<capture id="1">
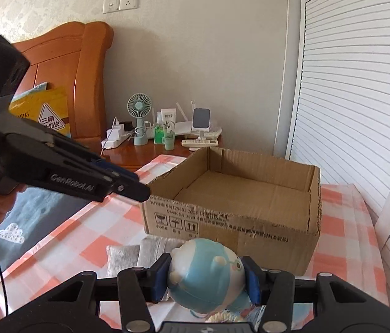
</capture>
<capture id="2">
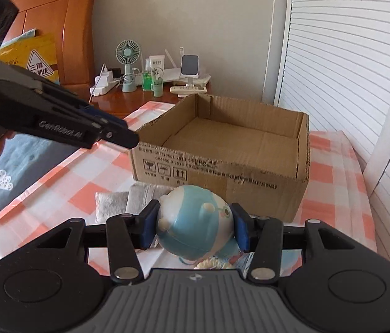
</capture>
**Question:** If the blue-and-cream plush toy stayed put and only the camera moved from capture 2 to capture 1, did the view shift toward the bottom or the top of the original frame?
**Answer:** the top

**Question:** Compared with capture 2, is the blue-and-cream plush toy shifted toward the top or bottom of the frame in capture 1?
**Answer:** bottom

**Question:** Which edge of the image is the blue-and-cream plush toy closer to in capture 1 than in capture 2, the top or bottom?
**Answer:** bottom

